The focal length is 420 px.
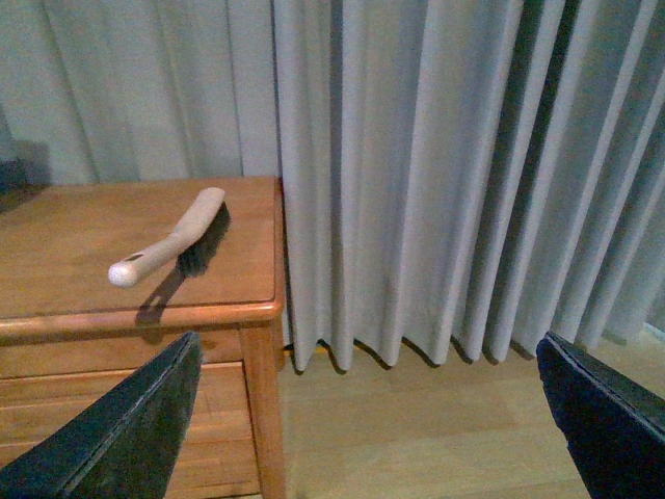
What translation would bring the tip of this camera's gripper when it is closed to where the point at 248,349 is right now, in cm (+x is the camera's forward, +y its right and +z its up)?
(40.0, -10.9, -9.3)

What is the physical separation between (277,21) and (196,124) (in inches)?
9.38

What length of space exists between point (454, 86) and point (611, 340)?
938 millimetres

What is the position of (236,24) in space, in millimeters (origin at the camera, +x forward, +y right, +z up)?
(661, -155, 371)

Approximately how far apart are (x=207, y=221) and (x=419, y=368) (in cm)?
79.8

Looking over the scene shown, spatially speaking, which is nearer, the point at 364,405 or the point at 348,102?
the point at 348,102

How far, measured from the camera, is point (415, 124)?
75.1 cm

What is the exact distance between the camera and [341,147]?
780 millimetres

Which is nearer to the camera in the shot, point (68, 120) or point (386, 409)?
point (68, 120)

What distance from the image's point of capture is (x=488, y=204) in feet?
2.936

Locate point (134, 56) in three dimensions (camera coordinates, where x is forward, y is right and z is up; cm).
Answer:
(67.1, -32.4, 32.4)

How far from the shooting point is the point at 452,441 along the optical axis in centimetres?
92.5

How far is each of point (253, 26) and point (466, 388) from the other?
943 millimetres

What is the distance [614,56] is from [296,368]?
3.158 ft

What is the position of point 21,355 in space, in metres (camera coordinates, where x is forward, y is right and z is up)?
(0.462, -0.352, -0.113)

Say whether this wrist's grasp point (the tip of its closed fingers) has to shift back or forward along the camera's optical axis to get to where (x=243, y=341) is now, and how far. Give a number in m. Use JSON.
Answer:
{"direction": "forward", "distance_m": 0.394}

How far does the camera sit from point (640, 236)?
1001 mm

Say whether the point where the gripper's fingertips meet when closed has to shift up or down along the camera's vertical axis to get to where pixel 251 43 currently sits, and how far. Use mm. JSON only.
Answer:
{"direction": "up", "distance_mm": 372}

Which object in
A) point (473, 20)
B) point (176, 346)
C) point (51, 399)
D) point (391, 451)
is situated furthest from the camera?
point (391, 451)

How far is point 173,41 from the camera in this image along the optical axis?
68.7cm

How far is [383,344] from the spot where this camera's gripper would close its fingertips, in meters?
1.021

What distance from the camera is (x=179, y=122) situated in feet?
2.436

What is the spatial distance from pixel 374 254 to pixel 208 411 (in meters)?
0.549

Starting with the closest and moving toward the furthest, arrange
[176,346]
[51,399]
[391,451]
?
[176,346], [51,399], [391,451]

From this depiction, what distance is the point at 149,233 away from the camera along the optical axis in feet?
1.962

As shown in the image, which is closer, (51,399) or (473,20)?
(51,399)

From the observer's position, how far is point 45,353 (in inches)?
18.35
